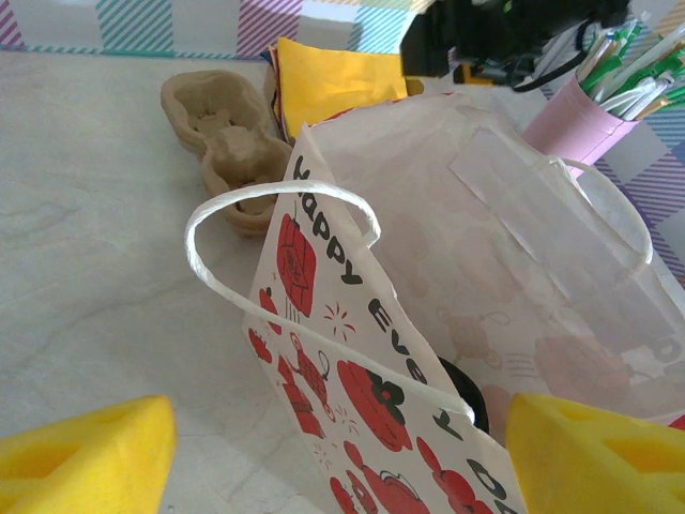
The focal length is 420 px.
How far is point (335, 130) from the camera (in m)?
0.206
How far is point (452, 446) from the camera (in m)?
0.166
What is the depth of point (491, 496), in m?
0.160
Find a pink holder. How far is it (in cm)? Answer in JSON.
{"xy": [574, 129], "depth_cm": 53.5}
